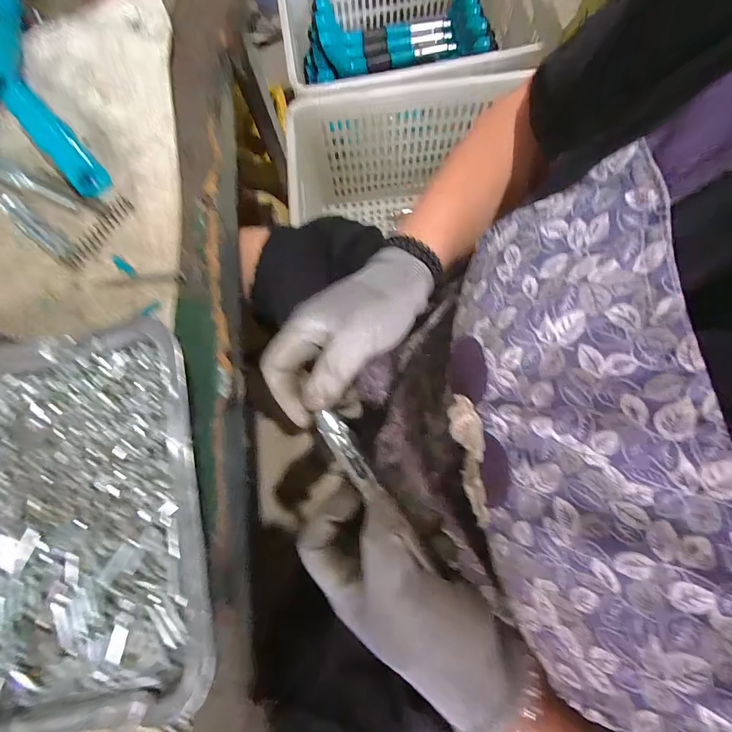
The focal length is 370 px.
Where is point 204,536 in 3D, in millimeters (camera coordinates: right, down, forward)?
(-114, 120, 261)

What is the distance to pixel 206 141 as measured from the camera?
13.50 inches

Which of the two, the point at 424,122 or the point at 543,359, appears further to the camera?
the point at 424,122

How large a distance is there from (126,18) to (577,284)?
501mm

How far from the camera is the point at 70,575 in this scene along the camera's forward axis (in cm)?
25.3

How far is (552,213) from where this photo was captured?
7.28 inches

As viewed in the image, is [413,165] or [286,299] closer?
[286,299]

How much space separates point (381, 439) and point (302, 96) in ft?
2.153

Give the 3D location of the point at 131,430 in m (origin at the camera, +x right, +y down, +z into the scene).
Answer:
(-0.172, 0.047, 0.271)

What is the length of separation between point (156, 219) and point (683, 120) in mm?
354

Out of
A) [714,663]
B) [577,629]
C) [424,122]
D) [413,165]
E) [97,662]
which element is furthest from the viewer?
[413,165]

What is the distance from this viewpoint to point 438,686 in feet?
0.628

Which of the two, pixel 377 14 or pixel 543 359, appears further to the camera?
pixel 377 14

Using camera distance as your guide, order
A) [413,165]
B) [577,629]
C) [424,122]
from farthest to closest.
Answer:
1. [413,165]
2. [424,122]
3. [577,629]

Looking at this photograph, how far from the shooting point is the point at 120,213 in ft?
1.057

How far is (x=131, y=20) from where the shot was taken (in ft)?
1.216

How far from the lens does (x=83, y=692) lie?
0.229m

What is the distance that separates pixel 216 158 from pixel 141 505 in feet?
0.993

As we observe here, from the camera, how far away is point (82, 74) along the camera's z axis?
35.5cm

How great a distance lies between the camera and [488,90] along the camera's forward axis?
27.03 inches

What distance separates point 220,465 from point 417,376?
0.195 metres

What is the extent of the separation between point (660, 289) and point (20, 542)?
0.411 metres

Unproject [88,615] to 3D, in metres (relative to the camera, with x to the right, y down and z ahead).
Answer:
(-0.182, 0.164, 0.243)
